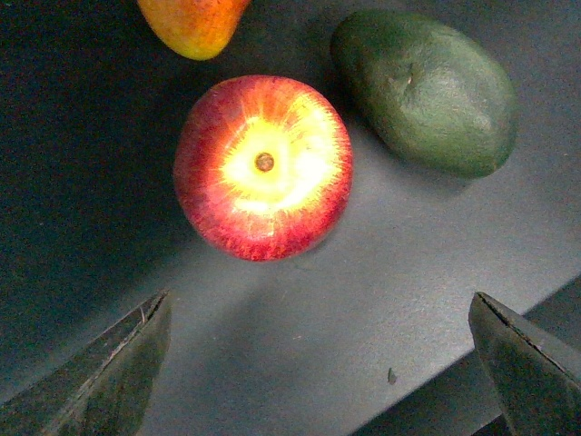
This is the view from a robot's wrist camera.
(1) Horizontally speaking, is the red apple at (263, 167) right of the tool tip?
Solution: No.
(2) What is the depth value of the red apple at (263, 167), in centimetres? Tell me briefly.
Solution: Roughly 13.1 cm.
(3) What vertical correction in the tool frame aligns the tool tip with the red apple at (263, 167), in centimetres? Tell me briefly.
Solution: 2.1 cm up relative to the gripper axis.
